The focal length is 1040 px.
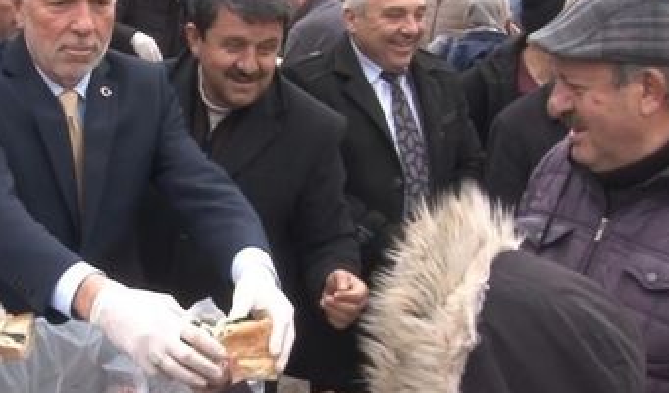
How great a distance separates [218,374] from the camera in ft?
5.39

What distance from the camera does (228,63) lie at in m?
2.84

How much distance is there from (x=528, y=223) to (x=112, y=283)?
0.87m

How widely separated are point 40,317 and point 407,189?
174 centimetres

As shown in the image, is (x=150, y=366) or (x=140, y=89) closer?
(x=150, y=366)

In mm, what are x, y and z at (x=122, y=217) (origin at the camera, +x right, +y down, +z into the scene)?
(-459, 45, 2227)

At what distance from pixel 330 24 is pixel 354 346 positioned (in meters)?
2.44

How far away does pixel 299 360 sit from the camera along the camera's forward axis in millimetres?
3338

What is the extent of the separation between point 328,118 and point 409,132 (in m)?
0.68

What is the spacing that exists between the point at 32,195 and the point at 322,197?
1.00 meters

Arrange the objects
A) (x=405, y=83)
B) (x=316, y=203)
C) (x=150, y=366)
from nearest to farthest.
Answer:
1. (x=150, y=366)
2. (x=316, y=203)
3. (x=405, y=83)

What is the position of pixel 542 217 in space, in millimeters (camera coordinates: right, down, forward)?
(423, 42, 2143)

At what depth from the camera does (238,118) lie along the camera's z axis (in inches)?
115

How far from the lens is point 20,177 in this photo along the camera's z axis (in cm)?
211

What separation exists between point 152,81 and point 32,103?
11.4 inches

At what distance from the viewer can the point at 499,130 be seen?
3.42 metres

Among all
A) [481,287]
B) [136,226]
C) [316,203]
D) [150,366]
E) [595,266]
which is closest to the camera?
[481,287]

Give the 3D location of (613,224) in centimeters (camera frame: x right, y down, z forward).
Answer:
(52, 5, 198)

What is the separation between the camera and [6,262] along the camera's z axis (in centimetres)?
190

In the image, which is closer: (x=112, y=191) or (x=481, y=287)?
(x=481, y=287)

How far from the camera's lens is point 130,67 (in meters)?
2.28

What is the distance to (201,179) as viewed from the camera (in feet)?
7.48

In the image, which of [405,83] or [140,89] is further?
[405,83]
